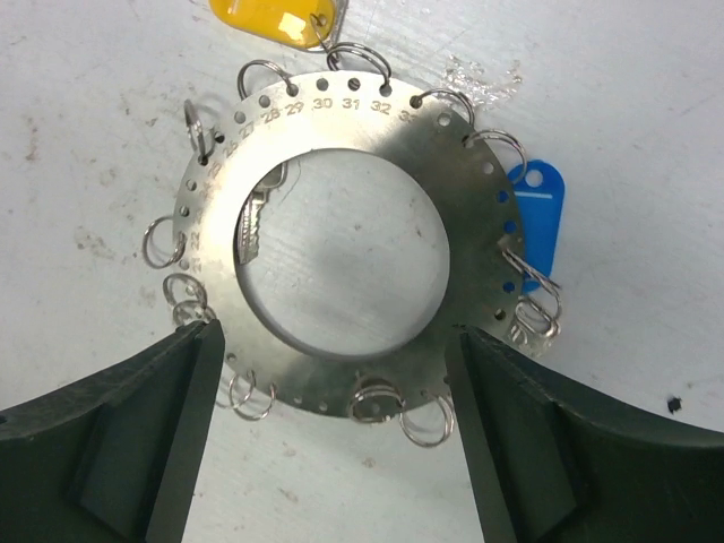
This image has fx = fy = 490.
Query: what is distance of point (x=696, y=118) to the camera
Roughly is fine. Spell it out.
Result: seventeen centimetres
Query: So how far away from us is the blue tag in this picture? Roughly is fine. Spell it out.
Result: eighteen centimetres
